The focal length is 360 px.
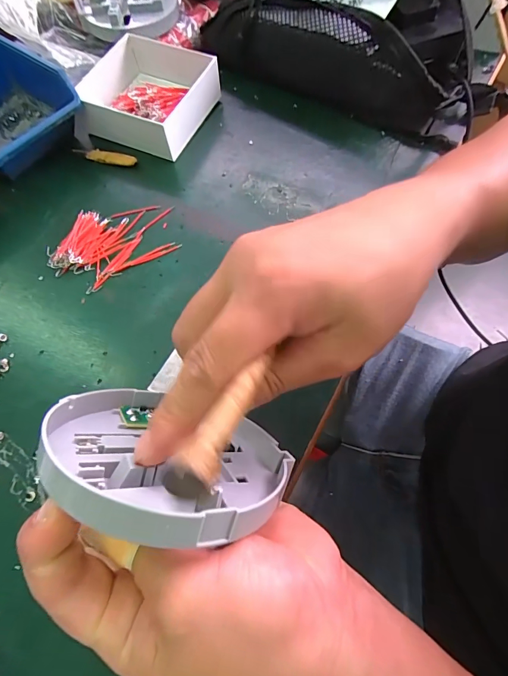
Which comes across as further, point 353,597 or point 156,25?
point 156,25

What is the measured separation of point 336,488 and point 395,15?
18.94 inches

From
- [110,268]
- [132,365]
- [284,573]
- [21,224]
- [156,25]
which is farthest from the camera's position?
[156,25]

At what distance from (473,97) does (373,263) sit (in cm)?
35.4

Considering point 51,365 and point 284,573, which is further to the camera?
point 51,365

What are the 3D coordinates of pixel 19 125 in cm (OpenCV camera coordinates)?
(-25.1, -22.8, 38.7)

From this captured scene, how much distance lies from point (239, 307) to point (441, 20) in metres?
0.438

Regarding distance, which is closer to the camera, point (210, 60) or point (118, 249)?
point (118, 249)

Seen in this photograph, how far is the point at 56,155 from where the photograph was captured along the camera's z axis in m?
0.370

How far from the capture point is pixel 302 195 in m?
0.337

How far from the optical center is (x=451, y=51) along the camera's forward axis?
1.210ft

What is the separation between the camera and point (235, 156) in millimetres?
364

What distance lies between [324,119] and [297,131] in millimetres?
33

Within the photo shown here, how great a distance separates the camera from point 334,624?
5.11 inches

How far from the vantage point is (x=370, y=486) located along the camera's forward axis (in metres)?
0.370

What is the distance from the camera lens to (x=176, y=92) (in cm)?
35.9

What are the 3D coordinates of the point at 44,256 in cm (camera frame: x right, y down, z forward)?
(-18.2, -7.1, 31.5)

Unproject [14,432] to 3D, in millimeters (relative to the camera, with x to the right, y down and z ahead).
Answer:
(-169, 67, 255)

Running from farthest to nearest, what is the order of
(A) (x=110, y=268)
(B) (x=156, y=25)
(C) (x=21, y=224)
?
(B) (x=156, y=25), (C) (x=21, y=224), (A) (x=110, y=268)

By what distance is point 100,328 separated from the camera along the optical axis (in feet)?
0.941

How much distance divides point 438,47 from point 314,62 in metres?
0.126

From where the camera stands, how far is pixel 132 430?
0.589ft

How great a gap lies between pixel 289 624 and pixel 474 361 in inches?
13.89
